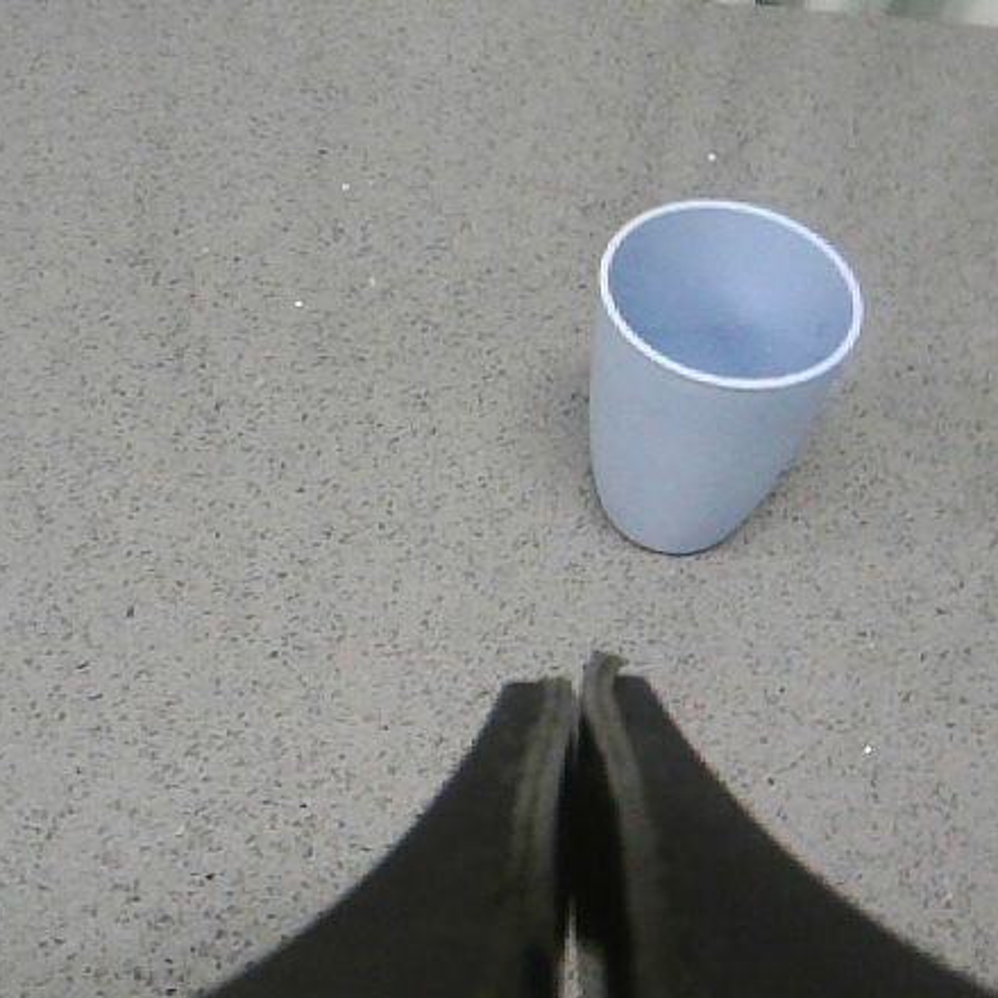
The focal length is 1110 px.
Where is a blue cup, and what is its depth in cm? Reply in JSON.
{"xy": [731, 318], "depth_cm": 37.9}
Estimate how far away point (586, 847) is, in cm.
10.6
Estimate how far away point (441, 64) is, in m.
0.56
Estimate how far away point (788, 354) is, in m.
0.37
